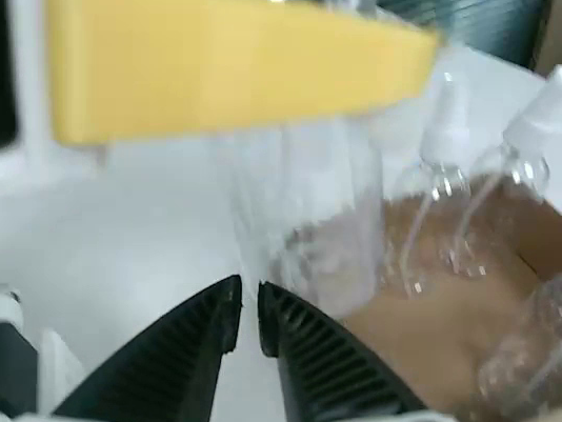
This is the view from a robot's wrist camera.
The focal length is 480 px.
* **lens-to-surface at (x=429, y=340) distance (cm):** 29.4
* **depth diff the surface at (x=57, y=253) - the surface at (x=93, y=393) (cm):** 27.1
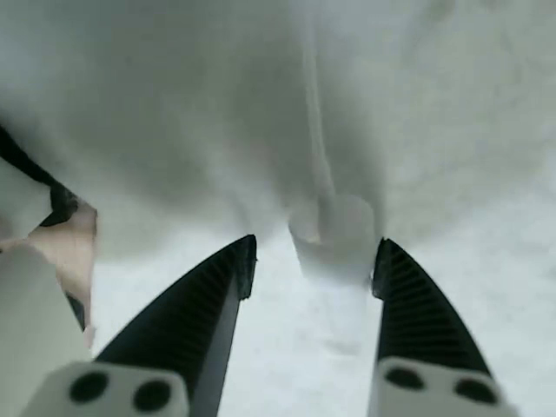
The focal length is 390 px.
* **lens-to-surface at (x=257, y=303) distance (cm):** 14.8
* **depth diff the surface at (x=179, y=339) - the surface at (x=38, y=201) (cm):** -3.6
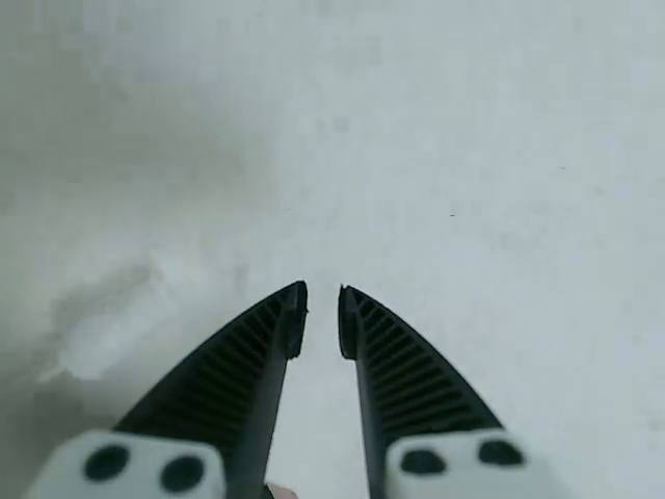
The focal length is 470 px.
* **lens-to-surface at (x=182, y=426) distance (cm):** 8.5
